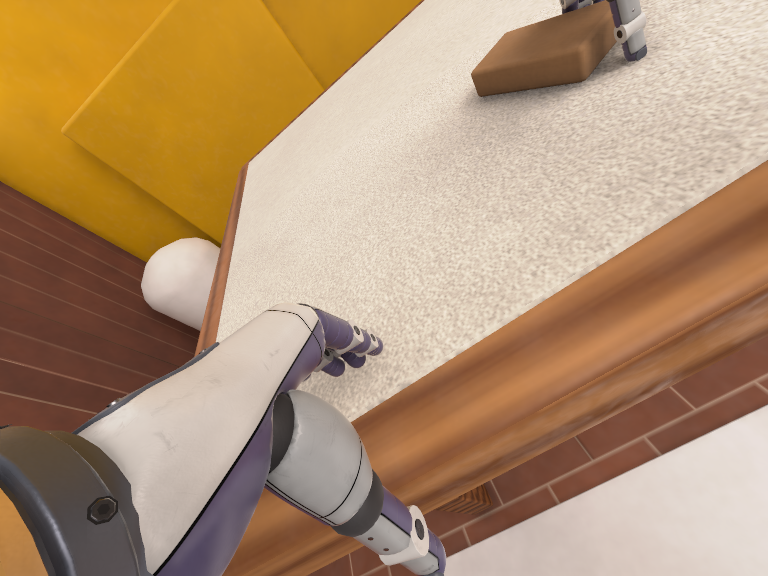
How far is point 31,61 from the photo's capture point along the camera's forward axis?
1278 millimetres

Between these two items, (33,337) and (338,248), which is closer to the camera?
(338,248)

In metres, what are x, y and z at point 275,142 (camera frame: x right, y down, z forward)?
(-0.362, -0.486, 1.007)

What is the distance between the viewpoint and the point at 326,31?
4.837 ft

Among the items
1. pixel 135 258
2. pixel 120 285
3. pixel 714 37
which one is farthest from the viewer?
pixel 135 258

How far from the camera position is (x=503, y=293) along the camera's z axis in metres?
0.229

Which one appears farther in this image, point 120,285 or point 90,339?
point 120,285

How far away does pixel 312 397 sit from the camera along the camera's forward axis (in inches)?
3.87

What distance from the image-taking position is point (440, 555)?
0.427 ft

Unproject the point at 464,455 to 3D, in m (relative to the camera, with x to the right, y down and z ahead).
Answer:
(0.052, 0.108, 0.193)

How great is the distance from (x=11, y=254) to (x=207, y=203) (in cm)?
82.4

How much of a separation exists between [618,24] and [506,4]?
378mm

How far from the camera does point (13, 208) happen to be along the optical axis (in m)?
1.469

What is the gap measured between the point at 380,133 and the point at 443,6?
0.517 metres

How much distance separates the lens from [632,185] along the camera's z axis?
218mm

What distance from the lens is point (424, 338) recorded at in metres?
0.247

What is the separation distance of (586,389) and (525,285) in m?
0.078

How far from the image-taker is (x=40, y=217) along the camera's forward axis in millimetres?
1551

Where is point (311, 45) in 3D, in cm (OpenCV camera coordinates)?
(-35.9, -120.1, 149.2)

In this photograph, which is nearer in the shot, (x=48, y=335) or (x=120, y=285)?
(x=48, y=335)

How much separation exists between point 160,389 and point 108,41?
1996 millimetres

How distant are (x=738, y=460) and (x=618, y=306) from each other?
0.745 metres

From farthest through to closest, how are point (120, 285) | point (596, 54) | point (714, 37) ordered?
point (120, 285)
point (596, 54)
point (714, 37)
